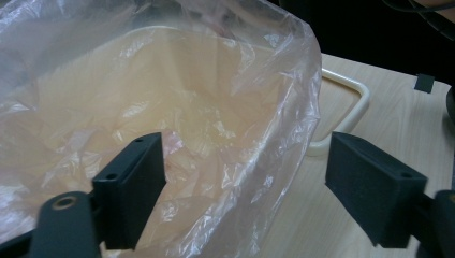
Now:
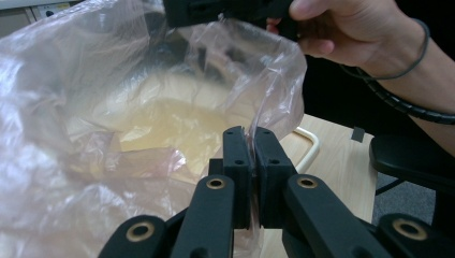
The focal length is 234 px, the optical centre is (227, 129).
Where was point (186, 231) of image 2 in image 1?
on the gripper
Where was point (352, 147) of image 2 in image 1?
[416, 100]
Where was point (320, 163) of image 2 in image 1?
[371, 121]
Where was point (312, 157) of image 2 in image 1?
[360, 113]
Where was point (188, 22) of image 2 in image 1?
moved
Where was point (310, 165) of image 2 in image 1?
[357, 122]
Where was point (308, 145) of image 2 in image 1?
[354, 98]
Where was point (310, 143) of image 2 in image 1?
[357, 95]
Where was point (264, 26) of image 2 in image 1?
moved
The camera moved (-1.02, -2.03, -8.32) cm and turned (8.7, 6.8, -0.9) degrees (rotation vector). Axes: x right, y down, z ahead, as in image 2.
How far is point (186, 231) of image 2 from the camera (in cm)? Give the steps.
In image 1: it moves with the camera, so can't triangulate
Depth ≈ 5.3 cm
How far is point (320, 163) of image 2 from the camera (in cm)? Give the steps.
In image 1: (371, 121)
Lens distortion: small
Corrected for the turn = (371, 121) rotated by (-8.7, -6.8, 0.9) degrees = (336, 158)
Disparity in x = 336 - 320 = 16 px
Pixels from centre = 336 - 227 = 109 px
Depth = (focal length * move right - pixels from centre * move ahead) / disparity = (234 * (-1.02) - 109 * (-8.32)) / 16 = (-238.68 - (-906.88)) / 16 = 668.2 / 16 = 41.8 cm
